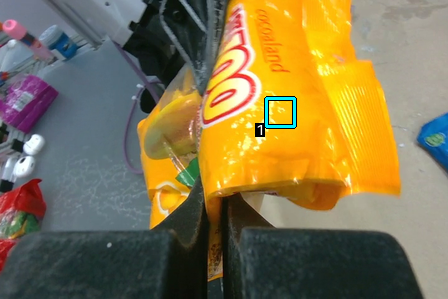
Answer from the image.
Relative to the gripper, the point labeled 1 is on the right.
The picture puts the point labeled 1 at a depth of 9.5 centimeters.
